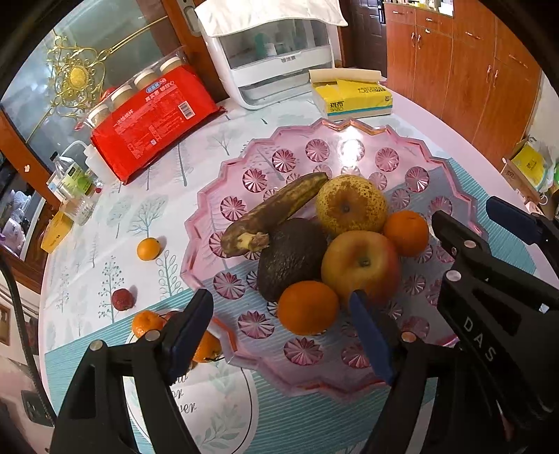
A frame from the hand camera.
### Which one is less deep in the scene, the speckled yellow pear located at <351, 206> or the red-yellow apple located at <360, 267>?
The red-yellow apple

### So how far away from us is the dark avocado located at <292, 257> in this picture?
~166 mm

### How far is the speckled yellow pear located at <351, 206> to the scalloped pink translucent plastic tray located at <349, 140>?
~104 mm

### How far is the brown-spotted banana located at <276, 210> from where the picture was taken?
~200 mm

### How much greater is the camera distance to the point at <179, 97> than to the scalloped pink translucent plastic tray located at <349, 140>?
~133 mm

### camera to the red lychee-like fruit located at <122, 299> distance pls
~223 mm

### which one closer to camera, the tree-patterned tablecloth located at <147, 210> or the point at <254, 408>?
The point at <254, 408>

